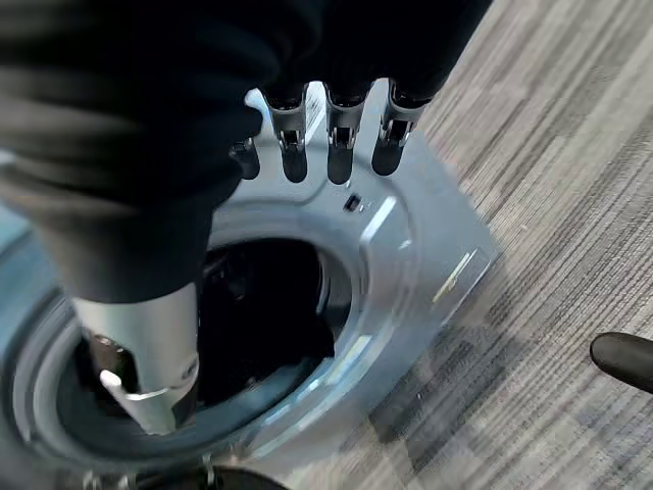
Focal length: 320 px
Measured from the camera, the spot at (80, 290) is 2.2 in away.
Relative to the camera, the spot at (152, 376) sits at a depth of 2.7 in.
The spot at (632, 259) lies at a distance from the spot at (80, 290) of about 24.8 in.
